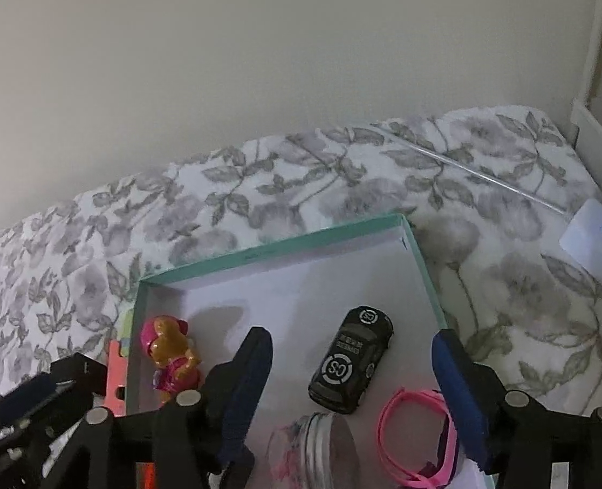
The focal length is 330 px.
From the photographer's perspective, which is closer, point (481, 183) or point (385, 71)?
point (481, 183)

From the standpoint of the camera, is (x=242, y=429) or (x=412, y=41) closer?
(x=242, y=429)

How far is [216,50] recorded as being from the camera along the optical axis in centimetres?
32.8

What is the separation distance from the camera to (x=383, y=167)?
31.8 cm

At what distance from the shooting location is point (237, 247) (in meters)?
0.304

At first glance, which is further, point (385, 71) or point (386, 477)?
point (385, 71)

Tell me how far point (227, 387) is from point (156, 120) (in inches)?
16.14

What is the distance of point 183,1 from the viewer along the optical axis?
28.1cm

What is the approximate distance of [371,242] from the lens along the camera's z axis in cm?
25.9

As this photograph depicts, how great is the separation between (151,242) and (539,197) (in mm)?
402

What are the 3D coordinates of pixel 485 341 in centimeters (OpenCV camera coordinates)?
(12.5, 6.8, 19.6)

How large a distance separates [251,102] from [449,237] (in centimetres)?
27.8

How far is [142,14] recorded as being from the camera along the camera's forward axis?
288 mm

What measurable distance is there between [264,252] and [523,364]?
0.693 ft

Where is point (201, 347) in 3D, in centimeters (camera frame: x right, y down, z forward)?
(-8.2, 8.2, 25.0)

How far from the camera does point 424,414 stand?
0.590ft

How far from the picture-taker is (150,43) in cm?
31.7

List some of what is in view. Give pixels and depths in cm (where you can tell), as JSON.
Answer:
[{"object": "pup toy", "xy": [168, 352], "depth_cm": 22.3}, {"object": "box", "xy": [268, 252], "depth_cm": 26.2}, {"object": "jar", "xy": [322, 470], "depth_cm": 12.2}, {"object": "car", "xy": [351, 360], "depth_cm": 18.7}, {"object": "pink band", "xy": [414, 433]}]
